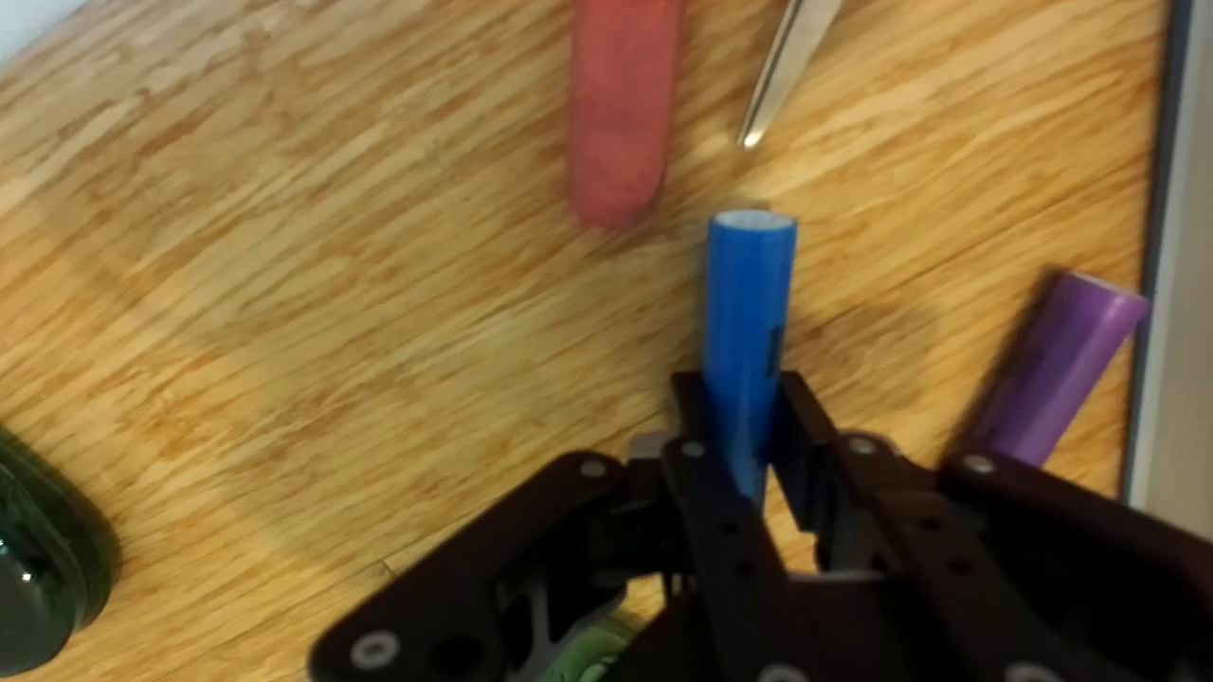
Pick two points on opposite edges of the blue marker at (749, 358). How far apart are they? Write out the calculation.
True size ≈ 1.6 cm
Edge pixels: (705, 354), (779, 362)
Apparent size = √((779 − 705)² + (362 − 354)²) = 74 px
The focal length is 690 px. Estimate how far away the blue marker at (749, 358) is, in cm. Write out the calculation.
Distance from the camera = focal length × true size / apparent size = 690 × 1.6 / 74 = 14.9 cm
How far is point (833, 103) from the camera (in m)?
0.152
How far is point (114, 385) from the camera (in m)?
0.168
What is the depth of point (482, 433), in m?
0.179
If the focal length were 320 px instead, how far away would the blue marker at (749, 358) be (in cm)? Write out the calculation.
Distance from the camera = focal length × true size / apparent size = 320 × 1.6 / 74 = 6.9 cm
